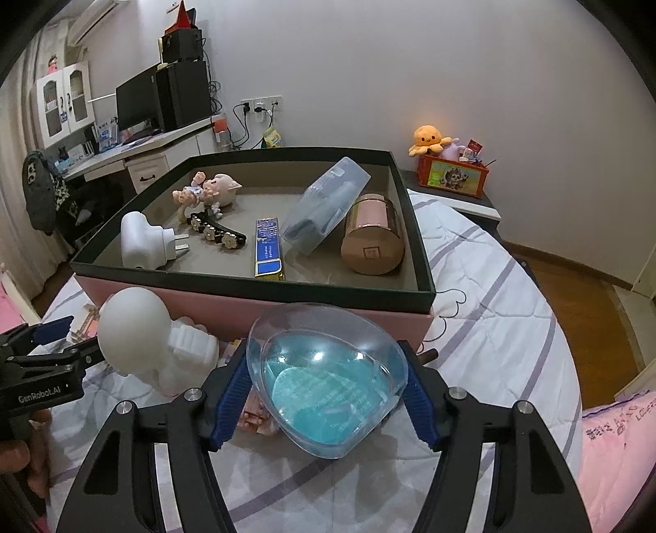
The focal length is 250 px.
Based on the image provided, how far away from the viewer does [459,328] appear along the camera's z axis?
0.156 metres

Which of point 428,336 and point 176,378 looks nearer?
point 176,378

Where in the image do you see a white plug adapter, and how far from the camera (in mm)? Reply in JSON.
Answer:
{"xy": [143, 242], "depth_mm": 171}

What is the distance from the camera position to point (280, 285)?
115 mm

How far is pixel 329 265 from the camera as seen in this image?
0.199 meters

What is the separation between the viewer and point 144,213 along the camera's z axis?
0.751 feet

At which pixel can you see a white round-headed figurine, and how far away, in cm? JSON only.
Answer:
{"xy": [143, 340], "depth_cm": 9.4}

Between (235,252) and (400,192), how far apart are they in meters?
0.153

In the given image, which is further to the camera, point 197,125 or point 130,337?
point 197,125

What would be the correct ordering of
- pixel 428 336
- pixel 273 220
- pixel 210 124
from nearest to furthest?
pixel 428 336, pixel 273 220, pixel 210 124

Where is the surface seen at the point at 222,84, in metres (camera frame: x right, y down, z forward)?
(-0.571, -1.114, 1.021)

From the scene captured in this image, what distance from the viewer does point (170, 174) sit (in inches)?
10.36

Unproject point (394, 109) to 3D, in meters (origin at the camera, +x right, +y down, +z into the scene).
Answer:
(0.353, -0.846, 1.003)

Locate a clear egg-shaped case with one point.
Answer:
(328, 381)

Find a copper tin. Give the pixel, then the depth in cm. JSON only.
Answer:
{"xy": [373, 238], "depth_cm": 17.0}

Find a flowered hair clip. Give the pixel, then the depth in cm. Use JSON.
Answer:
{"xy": [217, 233], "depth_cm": 22.2}

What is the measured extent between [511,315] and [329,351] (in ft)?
0.535

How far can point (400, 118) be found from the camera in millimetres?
1028

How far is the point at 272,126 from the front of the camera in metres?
1.150

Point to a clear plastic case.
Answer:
(325, 204)

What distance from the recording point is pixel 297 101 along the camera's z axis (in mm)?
1069

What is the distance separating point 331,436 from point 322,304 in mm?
53

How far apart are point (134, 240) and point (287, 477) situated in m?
0.202
